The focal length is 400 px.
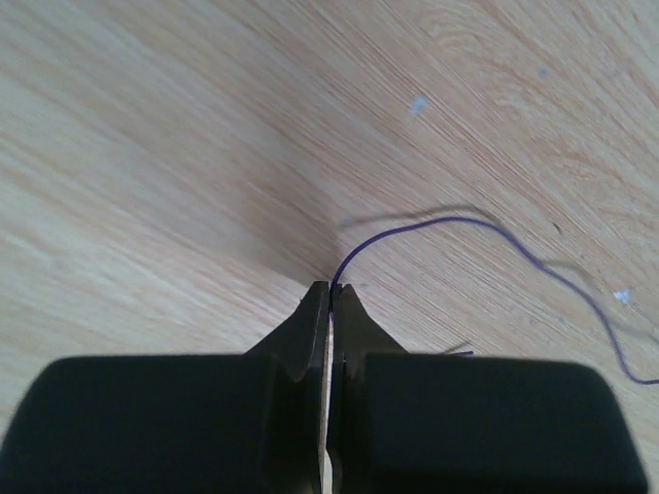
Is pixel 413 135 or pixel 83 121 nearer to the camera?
pixel 83 121

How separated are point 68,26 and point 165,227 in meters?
0.06

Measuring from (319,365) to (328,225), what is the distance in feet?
0.26

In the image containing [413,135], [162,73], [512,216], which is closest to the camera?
[162,73]

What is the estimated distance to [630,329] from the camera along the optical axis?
0.20 m

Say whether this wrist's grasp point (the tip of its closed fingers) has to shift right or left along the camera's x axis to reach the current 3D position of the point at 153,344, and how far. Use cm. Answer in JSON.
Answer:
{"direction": "left", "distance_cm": 6.1}

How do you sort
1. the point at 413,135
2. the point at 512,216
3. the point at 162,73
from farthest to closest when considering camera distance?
the point at 512,216 → the point at 413,135 → the point at 162,73

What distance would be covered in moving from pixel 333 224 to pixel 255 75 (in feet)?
0.18

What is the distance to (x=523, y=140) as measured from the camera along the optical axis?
14.6cm

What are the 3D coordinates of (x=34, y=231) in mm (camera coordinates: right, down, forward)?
(-94, -5, 127)

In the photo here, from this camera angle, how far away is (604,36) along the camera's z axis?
0.443 feet

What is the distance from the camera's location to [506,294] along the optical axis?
0.18 metres

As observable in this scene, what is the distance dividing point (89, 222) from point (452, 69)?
12.8 centimetres

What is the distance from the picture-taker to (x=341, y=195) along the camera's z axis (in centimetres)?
14.1

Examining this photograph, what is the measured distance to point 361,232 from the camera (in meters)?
0.15

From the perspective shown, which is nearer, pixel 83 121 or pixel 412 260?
pixel 83 121

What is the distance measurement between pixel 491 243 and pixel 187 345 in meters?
0.13

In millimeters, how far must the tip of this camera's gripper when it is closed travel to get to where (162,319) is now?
57

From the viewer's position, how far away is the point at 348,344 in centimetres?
8.7

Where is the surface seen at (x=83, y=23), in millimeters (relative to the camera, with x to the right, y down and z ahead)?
(-66, -60, 107)

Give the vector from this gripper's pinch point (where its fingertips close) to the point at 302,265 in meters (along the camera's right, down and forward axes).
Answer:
(-0.004, -0.012, 0.001)

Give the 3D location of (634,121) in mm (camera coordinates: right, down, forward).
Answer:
(115, -48, 151)

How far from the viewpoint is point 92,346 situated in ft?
0.49

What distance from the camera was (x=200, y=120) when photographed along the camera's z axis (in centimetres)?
12.3

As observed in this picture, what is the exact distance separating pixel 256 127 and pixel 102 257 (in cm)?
6.9

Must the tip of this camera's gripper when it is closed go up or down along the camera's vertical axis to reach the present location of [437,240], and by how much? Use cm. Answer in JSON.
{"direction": "up", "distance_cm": 2.1}

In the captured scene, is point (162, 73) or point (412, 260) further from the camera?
point (412, 260)
